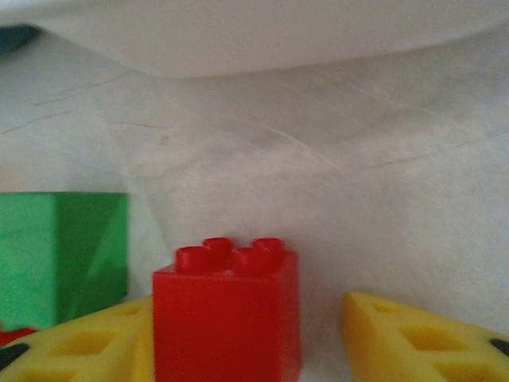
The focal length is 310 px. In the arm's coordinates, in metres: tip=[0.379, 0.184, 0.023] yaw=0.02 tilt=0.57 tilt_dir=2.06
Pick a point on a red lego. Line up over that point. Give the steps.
Red lego: at (227, 302)
Going straight down, the gripper lands at: (255, 309)
Offset right in the picture ~ -0.001 m
Offset up in the picture ~ 0.009 m
Picture right, in the arm's axes = (cos(yaw), sin(yaw)) = (cos(0.02), sin(0.02)) = (1.000, 0.020)
Picture up, in the arm's axes = (-sin(yaw), cos(yaw)) = (-0.020, 1.000)
Move = offset right * picture right + offset up * picture up = -0.001 * (1.000, 0.020) + 0.009 * (-0.020, 1.000) = (-0.001, 0.009) m
Goal = tip + move = (0.379, 0.184) + (-0.001, 0.009) = (0.378, 0.193) m
Distance to move = sqrt((-0.001)**2 + 0.009**2) = 0.009 m
Lined up already (within 0.02 m)? 0.009 < 0.02, so yes
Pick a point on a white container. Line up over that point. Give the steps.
White container: at (193, 43)
Going straight down, the gripper lands at: (255, 309)
Offset right in the picture ~ -0.004 m
Offset up in the picture ~ 0.067 m
Picture right, in the arm's axes = (cos(yaw), sin(yaw)) = (cos(0.02), sin(0.02)) = (1.000, 0.020)
Picture up, in the arm's axes = (-sin(yaw), cos(yaw)) = (-0.020, 1.000)
Move = offset right * picture right + offset up * picture up = -0.004 * (1.000, 0.020) + 0.067 * (-0.020, 1.000) = (-0.005, 0.067) m
Goal = tip + move = (0.379, 0.184) + (-0.005, 0.067) = (0.374, 0.251) m
Distance to move = sqrt((-0.005)**2 + 0.067**2) = 0.067 m
Lined up already (within 0.02 m)? 0.067 >= 0.02, so no
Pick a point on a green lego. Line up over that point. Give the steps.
Green lego: at (64, 239)
Going straight down, the gripper lands at: (255, 309)
Offset right in the picture ~ -0.051 m
Offset up in the picture ~ 0.023 m
Picture right, in the arm's axes = (cos(yaw), sin(yaw)) = (cos(0.02), sin(0.02)) = (1.000, 0.020)
Picture up, in the arm's axes = (-sin(yaw), cos(yaw)) = (-0.020, 1.000)
Move = offset right * picture right + offset up * picture up = -0.051 * (1.000, 0.020) + 0.023 * (-0.020, 1.000) = (-0.051, 0.022) m
Goal = tip + move = (0.379, 0.184) + (-0.051, 0.022) = (0.328, 0.206) m
Distance to move = sqrt((-0.051)**2 + 0.022**2) = 0.056 m
Lined up already (within 0.02 m)? 0.056 >= 0.02, so no
